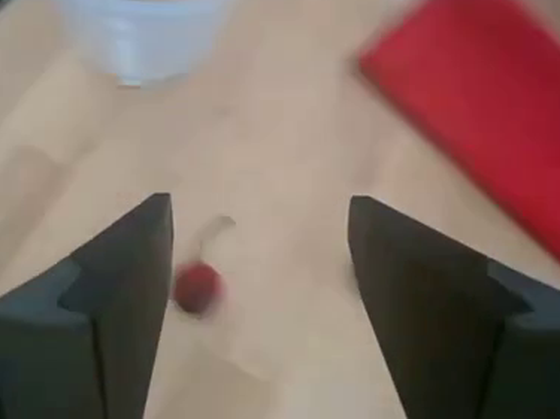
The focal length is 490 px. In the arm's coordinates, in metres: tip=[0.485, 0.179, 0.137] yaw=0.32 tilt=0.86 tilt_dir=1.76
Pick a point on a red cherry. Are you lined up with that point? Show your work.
Red cherry: pixel (197, 290)
Where the gripper would land if it went straight down: (190, 328)
Error right in the picture ≈ 0.002 m
Error up in the picture ≈ 0.014 m
Picture right, in the arm's axes = (cos(yaw), sin(yaw)) = (cos(0.32), sin(0.32)) = (0.949, 0.315)
Picture up, in the arm's axes = (-sin(yaw), cos(yaw)) = (-0.315, 0.949)
Move = error right * picture right + error up * picture up = 0.002 * (0.949, 0.315) + 0.014 * (-0.315, 0.949) = (-0.003, 0.014) m
Target = tip + move = (0.485, 0.179) + (-0.003, 0.014) = (0.482, 0.193) m
Length of the move = sqrt((-0.003)^2 + 0.014^2) = 0.014 m
Lined up (within 0.02 m)? 0.014 < 0.02, so yes
